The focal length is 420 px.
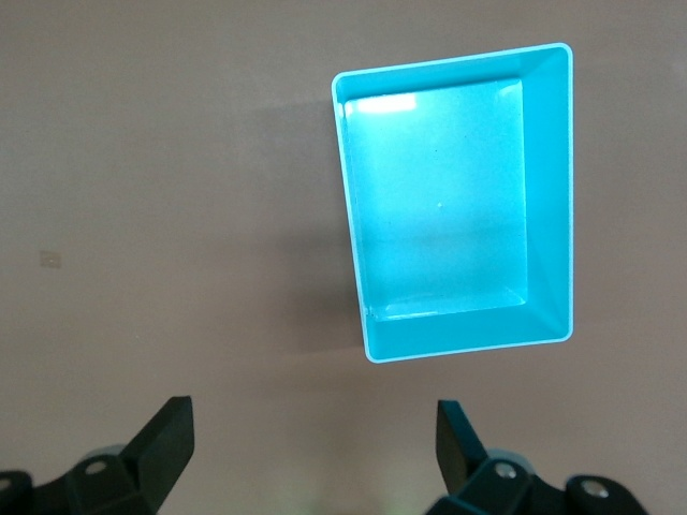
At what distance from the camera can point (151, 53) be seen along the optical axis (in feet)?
1.630

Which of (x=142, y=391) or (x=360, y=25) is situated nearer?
(x=360, y=25)

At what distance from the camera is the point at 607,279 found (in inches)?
22.11

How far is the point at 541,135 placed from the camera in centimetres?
46.8

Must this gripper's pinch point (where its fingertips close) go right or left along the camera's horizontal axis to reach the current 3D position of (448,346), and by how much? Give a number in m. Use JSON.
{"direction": "right", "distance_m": 0.130}

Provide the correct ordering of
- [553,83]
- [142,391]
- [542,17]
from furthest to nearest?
[142,391] → [542,17] → [553,83]

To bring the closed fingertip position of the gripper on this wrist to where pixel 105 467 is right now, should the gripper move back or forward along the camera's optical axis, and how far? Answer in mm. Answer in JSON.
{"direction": "back", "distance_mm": 56}

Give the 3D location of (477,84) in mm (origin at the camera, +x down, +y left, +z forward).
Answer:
(-211, -158, 497)

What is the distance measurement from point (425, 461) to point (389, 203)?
1.323 ft

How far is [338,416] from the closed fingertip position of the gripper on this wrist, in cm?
48.8

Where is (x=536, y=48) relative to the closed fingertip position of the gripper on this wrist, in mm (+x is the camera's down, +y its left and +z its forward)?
(-261, -192, 230)

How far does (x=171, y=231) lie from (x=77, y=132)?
6.53 inches

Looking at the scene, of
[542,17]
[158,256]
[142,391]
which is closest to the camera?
[542,17]

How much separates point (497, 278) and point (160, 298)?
0.463 meters

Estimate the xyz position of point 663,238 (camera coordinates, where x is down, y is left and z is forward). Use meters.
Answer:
(-0.027, -0.422, 0.546)

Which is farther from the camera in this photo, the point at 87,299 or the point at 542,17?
the point at 87,299

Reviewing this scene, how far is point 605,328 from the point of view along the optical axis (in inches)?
22.81

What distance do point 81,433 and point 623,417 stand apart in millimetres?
821

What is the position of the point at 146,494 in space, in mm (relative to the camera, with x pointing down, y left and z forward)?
(66, 56, 116)

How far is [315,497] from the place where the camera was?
0.656 m

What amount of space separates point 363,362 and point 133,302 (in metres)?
0.333

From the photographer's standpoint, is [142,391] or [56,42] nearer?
[56,42]

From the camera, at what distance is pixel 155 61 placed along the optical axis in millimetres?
499

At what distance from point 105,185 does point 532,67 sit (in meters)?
0.536

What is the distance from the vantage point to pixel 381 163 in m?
0.525

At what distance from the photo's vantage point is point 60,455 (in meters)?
0.641

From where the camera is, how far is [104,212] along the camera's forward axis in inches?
21.48
